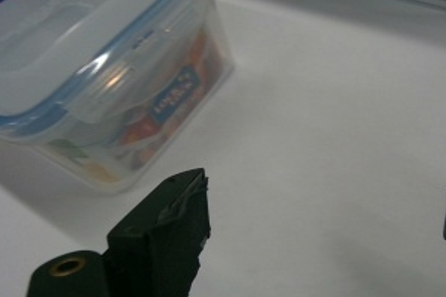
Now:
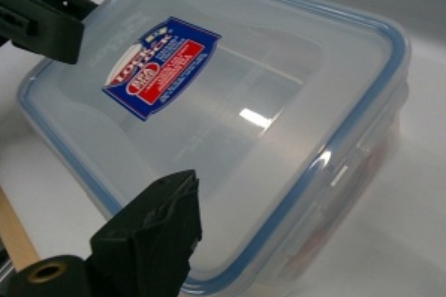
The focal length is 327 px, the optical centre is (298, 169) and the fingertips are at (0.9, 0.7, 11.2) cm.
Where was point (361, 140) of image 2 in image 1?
[166, 21]
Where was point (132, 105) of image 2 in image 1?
out of view
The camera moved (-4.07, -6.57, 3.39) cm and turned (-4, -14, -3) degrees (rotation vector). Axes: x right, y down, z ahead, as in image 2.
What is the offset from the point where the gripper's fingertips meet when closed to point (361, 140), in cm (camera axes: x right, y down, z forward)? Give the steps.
Same point in image 1: (166, 21)
Lens distortion: small
Corrected for the turn = (166, 21) rotated by (4, 14, 3) degrees = (257, -2)
Disparity in y = -2 - 140 = -142 px
Pixels from centre = -2 - 169 = -171 px
Depth = (focal length * move down - pixels from centre * move ahead) / disparity = (327 * (-6.57) - (-171) * 3.39) / (-142) = (-2148.39 - (-579.69)) / (-142) = -1568.7 / (-142) = 11.0 cm
Right of the camera = (x - centre x) * depth / focal length = (361 - 298) * 11.0 / 327 = 2.1 cm
Down from the camera = (y - centre y) * depth / focal length = (140 - 169) * 11.0 / 327 = -1.0 cm
Offset = (right, down, depth) - fingertips = (2.1, -1.0, 11.0) - (0.9, 0.7, 11.2) = (1.2, -1.7, -0.2) cm
Between the fingers? maybe
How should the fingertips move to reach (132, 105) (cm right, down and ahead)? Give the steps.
Same point in image 1: out of view, so can't triangulate
Estimated depth ~ 14.9 cm
Right of the camera = (x - centre x) * depth / focal length = (132 - 298) * 14.9 / 327 = -7.6 cm
Down from the camera = (y - centre y) * depth / focal length = (105 - 169) * 14.9 / 327 = -2.9 cm
Offset = (right, down, depth) - fingertips = (-7.6, -2.9, 14.9) - (0.9, 0.7, 11.2) = (-8.5, -3.6, 3.7) cm
Between the fingers? no
